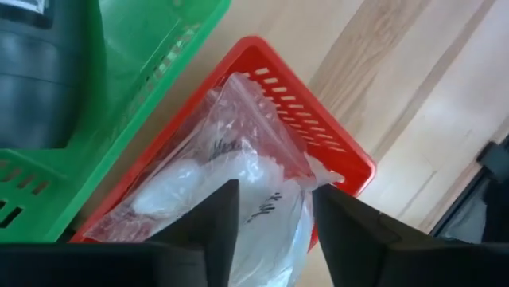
Q: how about the green basket located at column 147, row 37, up or down from the gripper's centerline in the gripper cam?
A: Up
Q: In the direction the gripper is pointing, how far off is the green basket located at column 147, row 37?
A: 62mm
Q: Is the green basket located at column 147, row 37 on the left or right of the gripper as seen in the photo?
A: Left
